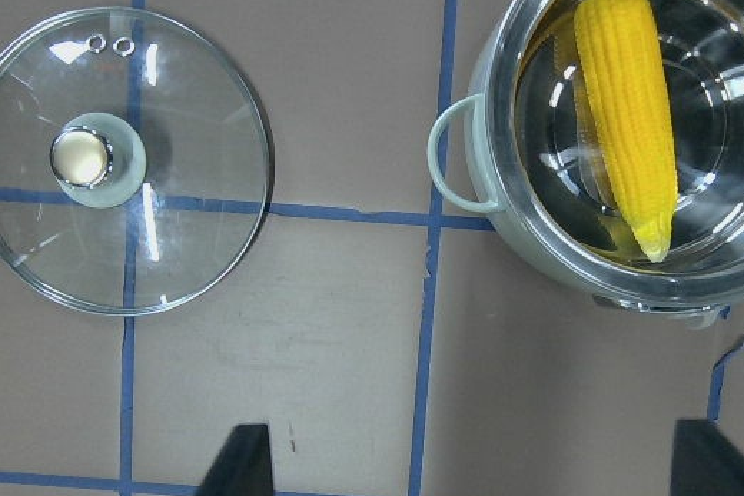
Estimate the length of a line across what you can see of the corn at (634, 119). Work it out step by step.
Physical size ≈ 4.6 cm
Edges: (595, 127), (668, 113)
Size in pixels = √((668 − 595)² + (127 − 113)²) = 74 px
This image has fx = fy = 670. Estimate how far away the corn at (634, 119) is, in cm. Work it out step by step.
Depth = focal length × physical size ÷ size in pixels = 670 × 4.6 ÷ 74 = 41.6 cm
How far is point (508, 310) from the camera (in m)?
0.53
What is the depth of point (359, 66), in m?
0.51
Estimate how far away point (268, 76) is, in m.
0.52
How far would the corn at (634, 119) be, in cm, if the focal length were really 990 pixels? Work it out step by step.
Depth = focal length × physical size ÷ size in pixels = 990 × 4.6 ÷ 74 = 61.5 cm
